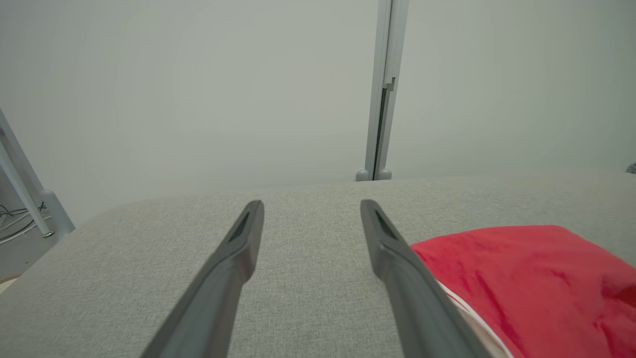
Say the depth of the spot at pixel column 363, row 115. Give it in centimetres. 69.7 cm.
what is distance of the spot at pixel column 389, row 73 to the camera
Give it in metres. 0.650 m.
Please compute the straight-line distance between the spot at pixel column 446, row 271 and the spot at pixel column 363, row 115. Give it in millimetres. 570 mm.
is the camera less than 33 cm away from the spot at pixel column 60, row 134 No.
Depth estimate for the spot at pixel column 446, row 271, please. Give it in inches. 8.0 in.
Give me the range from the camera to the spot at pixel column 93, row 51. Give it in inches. 22.0 in.
